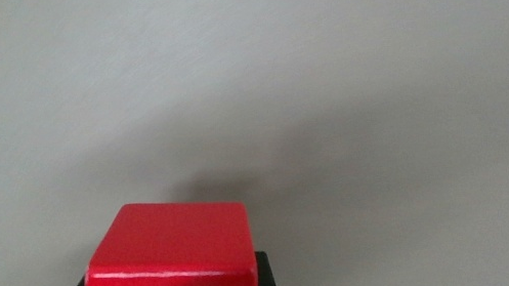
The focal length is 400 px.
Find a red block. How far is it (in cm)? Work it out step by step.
Position in the image: (172, 277)
Opposite edges: (85, 283), (256, 283)
Apparent size = 256 - 85 = 171 px
Physical size ~ 4.9 cm
Distance from the camera = focal length * physical size / apparent size = 400 * 4.9 / 171 = 11.5 cm
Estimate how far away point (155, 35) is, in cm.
21.9
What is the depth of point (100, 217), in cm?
22.9
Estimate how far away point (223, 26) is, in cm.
21.9
